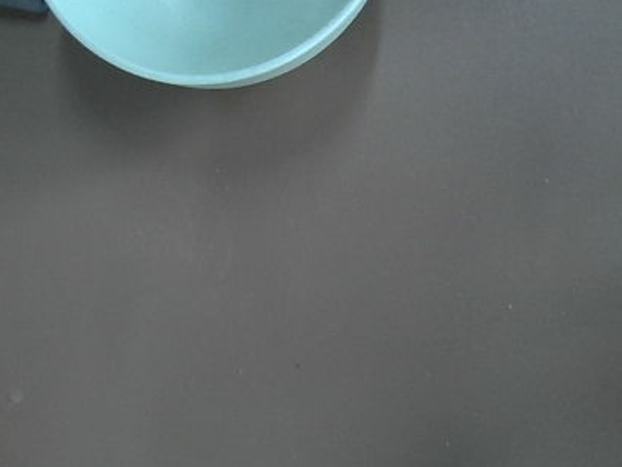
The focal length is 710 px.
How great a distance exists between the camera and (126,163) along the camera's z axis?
0.30 metres

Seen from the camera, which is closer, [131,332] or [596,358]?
[596,358]

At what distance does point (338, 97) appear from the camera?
0.955 feet

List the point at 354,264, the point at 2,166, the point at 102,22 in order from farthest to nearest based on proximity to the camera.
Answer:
the point at 2,166 → the point at 354,264 → the point at 102,22

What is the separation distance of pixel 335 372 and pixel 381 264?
0.05 meters

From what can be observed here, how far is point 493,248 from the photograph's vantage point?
10.96 inches

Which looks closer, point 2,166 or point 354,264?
point 354,264

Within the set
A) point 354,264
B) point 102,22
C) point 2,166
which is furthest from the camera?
point 2,166

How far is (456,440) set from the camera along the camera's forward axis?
27.6 cm

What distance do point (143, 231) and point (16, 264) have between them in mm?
59

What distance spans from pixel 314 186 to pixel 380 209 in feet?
0.09

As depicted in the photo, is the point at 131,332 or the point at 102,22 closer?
the point at 102,22

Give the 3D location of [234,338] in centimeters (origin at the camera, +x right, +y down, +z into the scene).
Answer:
(-3.2, 4.3, 29.2)

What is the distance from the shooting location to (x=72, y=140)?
1.008ft

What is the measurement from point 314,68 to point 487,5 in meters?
0.07

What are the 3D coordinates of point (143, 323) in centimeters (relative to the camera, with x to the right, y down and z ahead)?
(-7.0, 3.8, 29.8)

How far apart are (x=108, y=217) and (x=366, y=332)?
11.9cm

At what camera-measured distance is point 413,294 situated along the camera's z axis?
282 mm

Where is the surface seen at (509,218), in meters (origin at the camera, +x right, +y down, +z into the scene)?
(0.078, -0.006, 0.278)

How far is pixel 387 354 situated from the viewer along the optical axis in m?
0.28

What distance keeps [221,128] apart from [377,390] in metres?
0.12

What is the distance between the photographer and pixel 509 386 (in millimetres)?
275

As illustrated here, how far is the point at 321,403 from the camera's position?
0.28 metres
